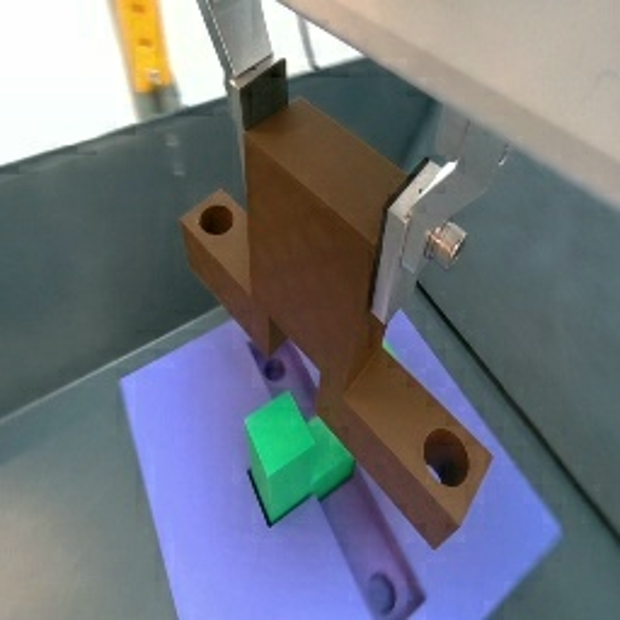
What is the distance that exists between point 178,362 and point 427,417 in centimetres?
20.5

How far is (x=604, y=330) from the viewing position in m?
0.31

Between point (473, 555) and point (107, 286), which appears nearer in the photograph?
point (473, 555)

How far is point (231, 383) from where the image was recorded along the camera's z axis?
293mm

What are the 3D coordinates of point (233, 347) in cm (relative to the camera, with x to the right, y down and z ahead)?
(-5.7, 2.3, 31.0)

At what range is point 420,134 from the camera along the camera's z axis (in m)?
0.44

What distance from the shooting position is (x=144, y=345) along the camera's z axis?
372 millimetres

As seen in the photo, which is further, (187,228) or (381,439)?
(187,228)

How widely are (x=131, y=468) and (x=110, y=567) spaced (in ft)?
0.19

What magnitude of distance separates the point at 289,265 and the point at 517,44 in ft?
0.33

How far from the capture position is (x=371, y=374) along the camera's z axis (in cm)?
17.5

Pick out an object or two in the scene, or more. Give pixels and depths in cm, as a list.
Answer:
- board (194, 475): 25.5 cm
- yellow strip (146, 49): 32.1 cm

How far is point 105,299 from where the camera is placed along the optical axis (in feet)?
1.10

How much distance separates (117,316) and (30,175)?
0.367ft

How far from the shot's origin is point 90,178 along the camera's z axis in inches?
11.55

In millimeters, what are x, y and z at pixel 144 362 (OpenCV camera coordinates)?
(-153, 38, 363)

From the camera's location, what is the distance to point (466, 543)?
0.24 meters

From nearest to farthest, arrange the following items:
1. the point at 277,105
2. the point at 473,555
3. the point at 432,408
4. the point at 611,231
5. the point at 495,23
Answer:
the point at 495,23
the point at 277,105
the point at 432,408
the point at 473,555
the point at 611,231
